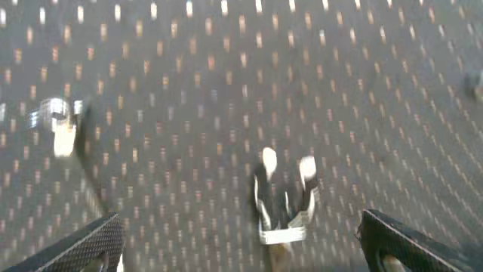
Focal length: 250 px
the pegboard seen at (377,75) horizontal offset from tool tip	right by 11.3cm
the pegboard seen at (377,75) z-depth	21.0cm
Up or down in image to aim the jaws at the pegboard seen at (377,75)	up
